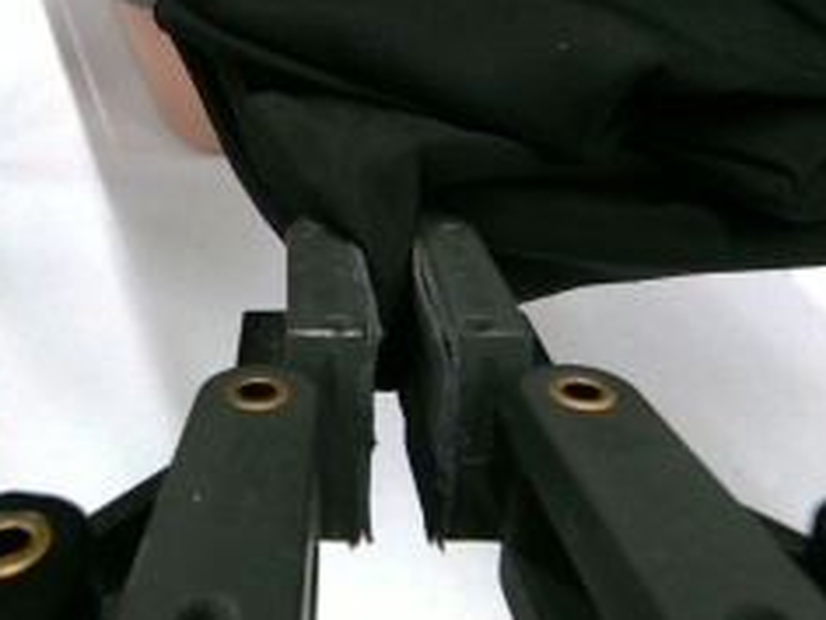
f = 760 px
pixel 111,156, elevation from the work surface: 0 millimeters.
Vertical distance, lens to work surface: 217 millimeters.
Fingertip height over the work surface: 123 millimeters.
